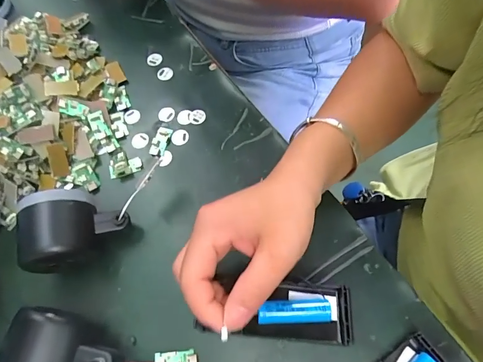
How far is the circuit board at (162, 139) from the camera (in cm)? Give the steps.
Endpoints: (167, 128), (153, 155)
True size ~ 3.1 cm
Size in pixels = sqrt((167 - 153)**2 + (155 - 128)**2) = 30 px
Focal length ~ 340 px
Depth = focal length * true size / size in pixels = 340 * 3.1 / 30 = 35.1 cm
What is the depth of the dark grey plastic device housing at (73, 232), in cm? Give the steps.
Endpoints: (16, 224), (129, 224)
True size ~ 9.2 cm
Size in pixels = 129 - 16 = 113 px
Depth = focal length * true size / size in pixels = 340 * 9.2 / 113 = 27.7 cm
